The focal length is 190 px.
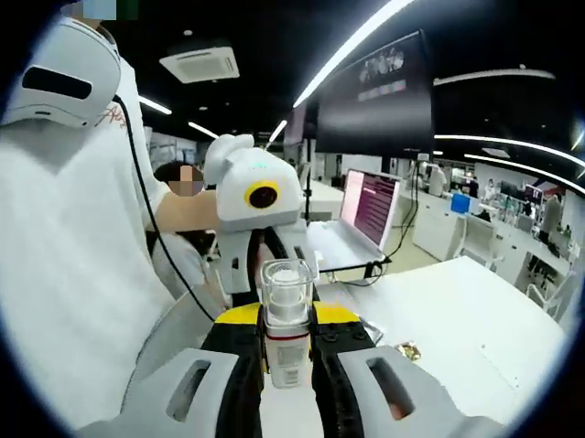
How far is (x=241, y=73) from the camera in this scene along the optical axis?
2.44 m

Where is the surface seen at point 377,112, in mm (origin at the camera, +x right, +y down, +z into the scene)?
(239, -296, 445)

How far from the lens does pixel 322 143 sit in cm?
81.6

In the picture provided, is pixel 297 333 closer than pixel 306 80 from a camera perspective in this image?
Yes

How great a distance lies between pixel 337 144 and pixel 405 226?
357.5cm

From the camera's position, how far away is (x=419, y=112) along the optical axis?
310 mm

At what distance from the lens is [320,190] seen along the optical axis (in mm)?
2607

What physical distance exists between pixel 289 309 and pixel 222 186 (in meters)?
0.11

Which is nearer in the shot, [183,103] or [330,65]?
[330,65]

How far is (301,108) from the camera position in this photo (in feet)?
4.31

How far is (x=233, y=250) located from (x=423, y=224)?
10.262 ft

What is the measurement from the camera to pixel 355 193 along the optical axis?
727mm

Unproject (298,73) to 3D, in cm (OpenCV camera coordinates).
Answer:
(11.5, -234.0, 247.3)

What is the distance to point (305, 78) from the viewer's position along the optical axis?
261.8 cm

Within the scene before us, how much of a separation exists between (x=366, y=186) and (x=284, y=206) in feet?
1.86

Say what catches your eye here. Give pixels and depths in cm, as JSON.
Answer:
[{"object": "gold trinket", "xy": [408, 350], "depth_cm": 33.3}, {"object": "open laptop", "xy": [365, 208], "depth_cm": 65.0}]

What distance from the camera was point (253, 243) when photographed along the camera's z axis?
7.33 inches

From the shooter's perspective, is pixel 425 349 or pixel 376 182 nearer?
pixel 425 349
